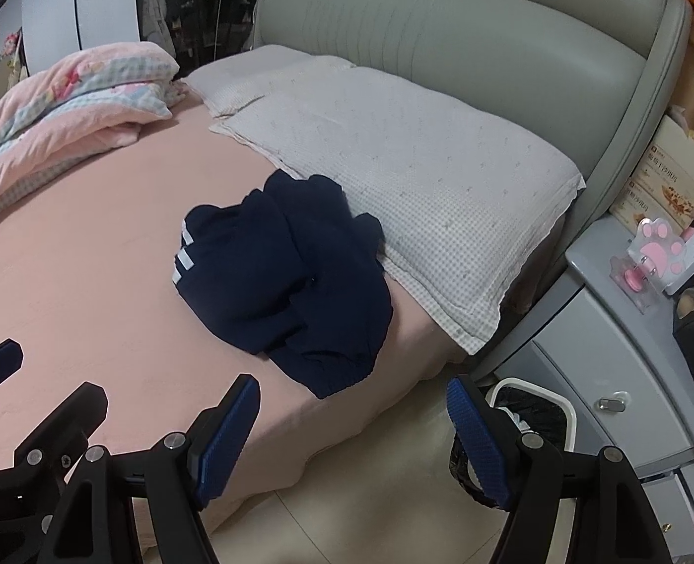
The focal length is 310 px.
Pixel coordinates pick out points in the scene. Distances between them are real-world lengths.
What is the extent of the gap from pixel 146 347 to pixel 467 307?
1.229 ft

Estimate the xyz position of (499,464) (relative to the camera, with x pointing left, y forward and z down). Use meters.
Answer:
(-0.043, 0.067, 0.051)

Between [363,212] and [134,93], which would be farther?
[134,93]

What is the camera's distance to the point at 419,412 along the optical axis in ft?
2.36

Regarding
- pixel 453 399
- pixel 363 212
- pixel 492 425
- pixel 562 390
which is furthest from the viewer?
pixel 562 390

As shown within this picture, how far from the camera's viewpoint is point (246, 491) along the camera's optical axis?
1.456 ft

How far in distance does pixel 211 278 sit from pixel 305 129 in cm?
38.5

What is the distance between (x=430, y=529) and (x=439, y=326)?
22.59 inches

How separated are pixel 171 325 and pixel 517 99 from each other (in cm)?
71.7

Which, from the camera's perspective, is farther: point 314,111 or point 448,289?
point 314,111

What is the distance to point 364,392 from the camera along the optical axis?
0.36 metres

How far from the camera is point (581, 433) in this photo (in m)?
0.44

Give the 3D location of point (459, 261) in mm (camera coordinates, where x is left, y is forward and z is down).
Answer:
(-125, 322, -24)

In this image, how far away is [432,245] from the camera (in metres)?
0.34

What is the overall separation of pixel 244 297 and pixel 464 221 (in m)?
0.26

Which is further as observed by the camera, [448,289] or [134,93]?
[134,93]

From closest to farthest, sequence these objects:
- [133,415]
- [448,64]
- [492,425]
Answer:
[492,425] → [133,415] → [448,64]

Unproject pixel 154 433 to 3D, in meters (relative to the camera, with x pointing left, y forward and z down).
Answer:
(0.201, 0.239, 0.154)

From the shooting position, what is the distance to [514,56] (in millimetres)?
418

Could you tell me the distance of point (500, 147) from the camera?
428 mm

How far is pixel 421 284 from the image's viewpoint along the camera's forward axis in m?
0.35

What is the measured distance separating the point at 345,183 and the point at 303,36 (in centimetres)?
96.2

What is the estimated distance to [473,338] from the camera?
12.68 inches
